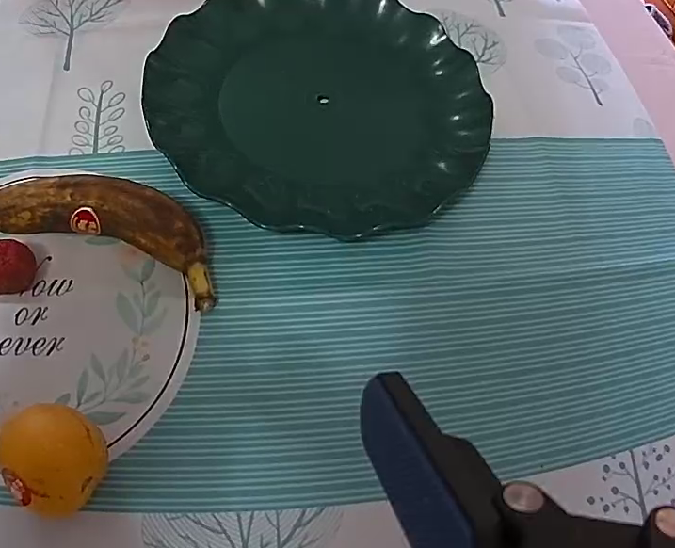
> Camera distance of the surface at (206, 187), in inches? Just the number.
12.8
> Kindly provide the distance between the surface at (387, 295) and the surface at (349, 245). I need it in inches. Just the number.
1.5
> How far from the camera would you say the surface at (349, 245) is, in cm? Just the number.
35.0
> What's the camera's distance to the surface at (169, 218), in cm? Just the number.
30.8
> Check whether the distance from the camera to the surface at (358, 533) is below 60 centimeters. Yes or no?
yes
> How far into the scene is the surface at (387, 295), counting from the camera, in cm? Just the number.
33.8
